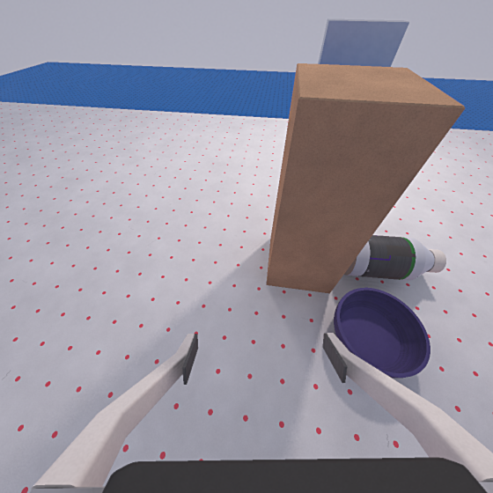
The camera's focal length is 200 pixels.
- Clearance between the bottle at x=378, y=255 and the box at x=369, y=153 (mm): 17
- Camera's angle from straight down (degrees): 39
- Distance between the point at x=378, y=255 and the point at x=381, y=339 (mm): 94
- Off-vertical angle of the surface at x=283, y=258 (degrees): 0
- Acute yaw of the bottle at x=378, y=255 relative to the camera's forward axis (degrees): 85
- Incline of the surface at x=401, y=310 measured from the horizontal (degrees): 81
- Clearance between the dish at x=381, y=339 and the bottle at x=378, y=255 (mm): 21
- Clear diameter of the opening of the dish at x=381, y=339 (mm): 83
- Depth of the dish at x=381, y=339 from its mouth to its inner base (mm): 27
